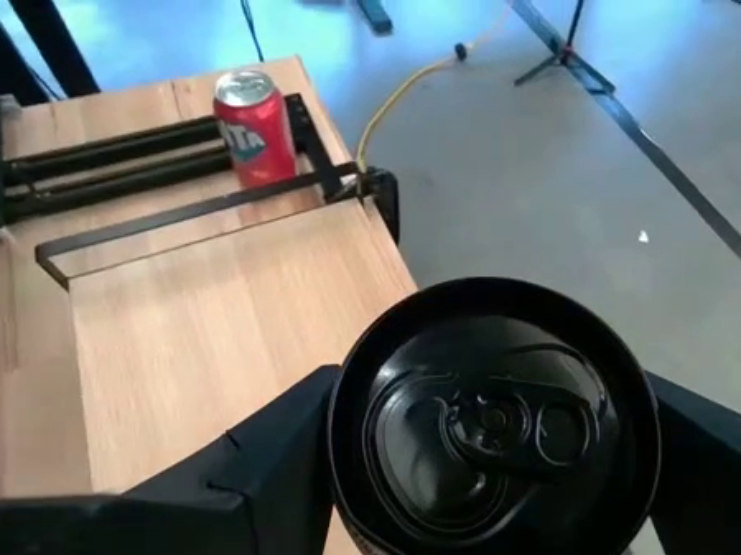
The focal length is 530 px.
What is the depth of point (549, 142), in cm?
196.6
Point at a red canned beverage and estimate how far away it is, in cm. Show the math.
Location: (249, 101)
Edge pixels: (221, 134), (287, 118)
Size in the image = √((287 - 221)² + (134 - 118)²) = 68 px
Physical size ≈ 6.3 cm
Distance = focal length × physical size / size in the image = 530 × 6.3 / 68 = 49.1 cm
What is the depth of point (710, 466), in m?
0.075
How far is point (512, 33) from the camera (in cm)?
233.8
